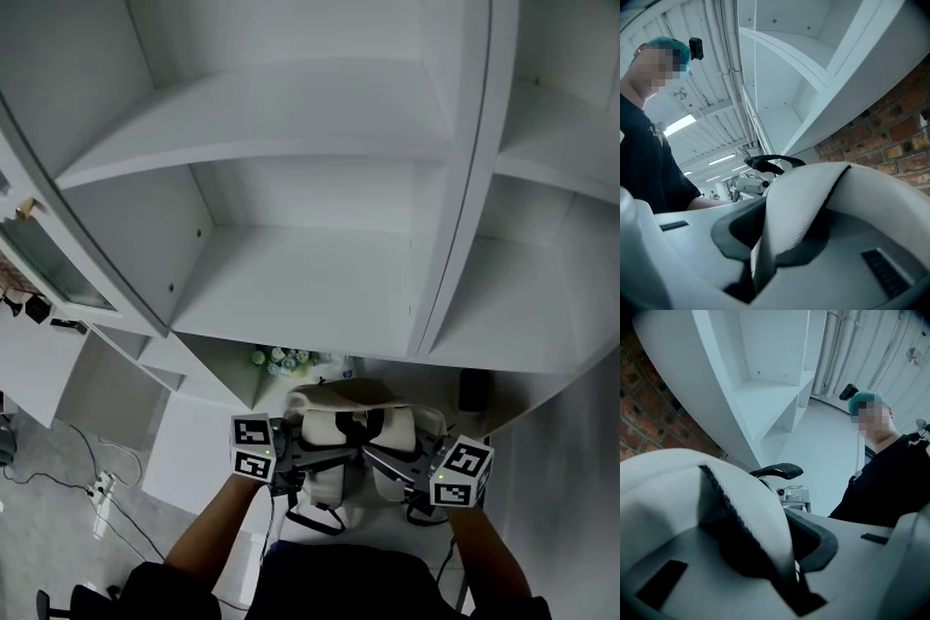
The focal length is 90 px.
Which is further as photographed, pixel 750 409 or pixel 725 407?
pixel 750 409

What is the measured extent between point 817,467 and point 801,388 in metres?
0.68

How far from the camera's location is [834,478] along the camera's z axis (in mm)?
779

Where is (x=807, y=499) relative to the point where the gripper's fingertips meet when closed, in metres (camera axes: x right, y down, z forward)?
(0.067, 0.031, 0.097)

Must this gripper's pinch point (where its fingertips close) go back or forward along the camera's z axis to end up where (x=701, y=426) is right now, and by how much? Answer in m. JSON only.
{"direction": "forward", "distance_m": 0.156}

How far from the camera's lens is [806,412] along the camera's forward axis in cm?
112.1

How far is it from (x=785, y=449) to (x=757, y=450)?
2.270 ft

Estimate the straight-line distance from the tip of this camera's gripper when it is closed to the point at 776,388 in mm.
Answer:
380

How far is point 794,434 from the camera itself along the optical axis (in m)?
0.97

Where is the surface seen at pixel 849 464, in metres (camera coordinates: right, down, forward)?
(0.798, -0.002, 0.822)

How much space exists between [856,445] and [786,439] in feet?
3.43

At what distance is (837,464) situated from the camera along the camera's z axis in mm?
826

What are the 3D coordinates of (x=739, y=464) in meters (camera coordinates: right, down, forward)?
(-0.210, -0.005, 0.514)

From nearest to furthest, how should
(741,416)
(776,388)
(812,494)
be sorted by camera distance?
(741,416) < (776,388) < (812,494)

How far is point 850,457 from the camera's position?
0.85m

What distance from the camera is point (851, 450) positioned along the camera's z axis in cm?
88.4

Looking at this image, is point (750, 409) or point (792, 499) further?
point (750, 409)

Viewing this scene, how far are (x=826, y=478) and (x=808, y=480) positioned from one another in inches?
7.24

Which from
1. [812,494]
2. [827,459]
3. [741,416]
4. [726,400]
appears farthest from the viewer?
[827,459]

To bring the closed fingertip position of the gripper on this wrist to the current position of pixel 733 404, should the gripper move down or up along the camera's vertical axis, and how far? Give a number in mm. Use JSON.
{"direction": "up", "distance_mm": 136}

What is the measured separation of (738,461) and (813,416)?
3.645 feet

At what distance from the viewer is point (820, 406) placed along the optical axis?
3.853 ft

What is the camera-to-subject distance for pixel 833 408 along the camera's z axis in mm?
1168

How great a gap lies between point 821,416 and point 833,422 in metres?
0.18

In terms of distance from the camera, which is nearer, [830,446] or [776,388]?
[776,388]

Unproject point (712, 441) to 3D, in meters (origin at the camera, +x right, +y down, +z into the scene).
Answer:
(-0.316, -0.118, 0.409)

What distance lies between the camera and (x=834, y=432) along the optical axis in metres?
0.98
